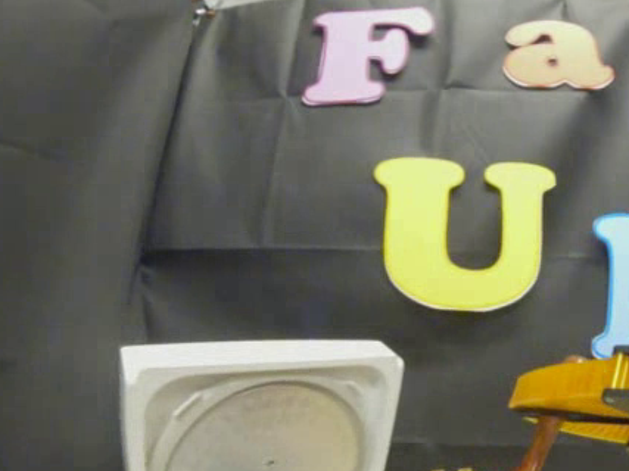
estimated 3D distance, pixel (96, 342) to pixel (232, 33):
94.0 centimetres
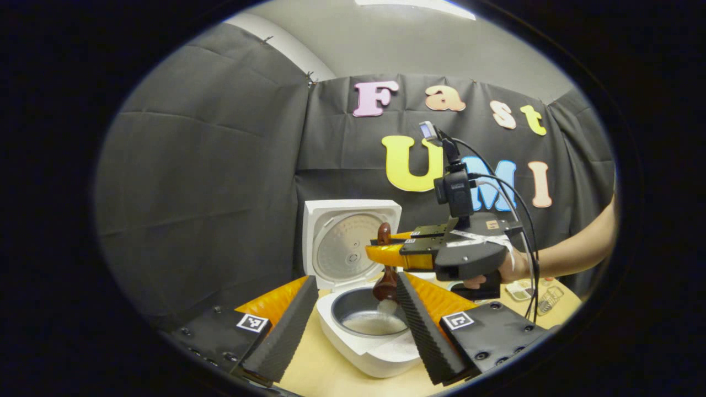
estimated 3D distance, pixel (335, 158) to pixel (376, 138):
26.6 centimetres
